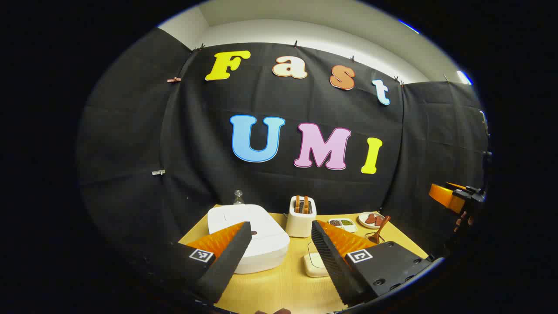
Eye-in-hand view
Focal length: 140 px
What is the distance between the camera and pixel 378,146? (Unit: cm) 78.7cm.
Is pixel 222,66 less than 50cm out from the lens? No.
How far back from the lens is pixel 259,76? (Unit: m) 0.723m.
